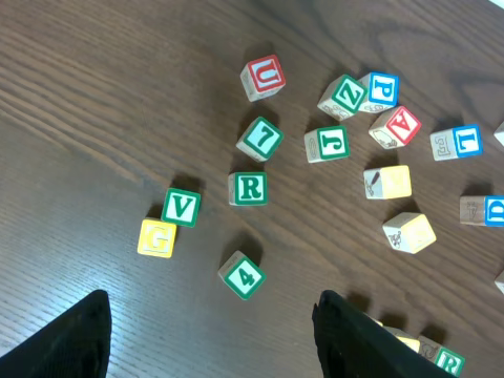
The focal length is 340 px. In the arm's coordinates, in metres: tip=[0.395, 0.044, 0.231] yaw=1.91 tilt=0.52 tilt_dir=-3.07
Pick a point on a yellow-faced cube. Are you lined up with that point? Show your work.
Yellow-faced cube: at (155, 242)
Spot straight below the gripper: (172, 237)
Offset right in the image ≈ -0.014 m
Offset up in the image ≈ -0.004 m
Image right, in the arm's axes = (cos(yaw), sin(yaw)) = (cos(1.91), sin(1.91)) = (-0.333, 0.943)
Image up, in the arm's axes = (-sin(yaw), cos(yaw)) = (-0.943, -0.333)
Move = offset right × image right + offset up × image up = -0.014 × (-0.333, 0.943) + (-0.004) × (-0.943, -0.333) = (0.008, -0.012) m
New position = tip + move = (0.395, 0.044) + (0.008, -0.012) = (0.403, 0.032) m
Length of the move = √(0.008² + (-0.012)²) = 0.014 m
Lined up (within 0.02 m)? 0.014 < 0.02, so yes
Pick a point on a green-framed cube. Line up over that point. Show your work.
Green-framed cube: at (183, 201)
Spot straight below the gripper: (172, 237)
Offset right in the image ≈ 0.009 m
Offset up in the image ≈ 0.032 m
Image right, in the arm's axes = (cos(yaw), sin(yaw)) = (cos(1.91), sin(1.91)) = (-0.333, 0.943)
Image up, in the arm's axes = (-sin(yaw), cos(yaw)) = (-0.943, -0.333)
Move = offset right × image right + offset up × image up = 0.009 × (-0.333, 0.943) + 0.032 × (-0.943, -0.333) = (-0.033, -0.002) m
New position = tip + move = (0.395, 0.044) + (-0.033, -0.002) = (0.362, 0.042) m
Length of the move = √((-0.033)² + (-0.002)²) = 0.033 m
Lined up before moving (within 0.02 m)? 0.033 ≥ 0.02, so no
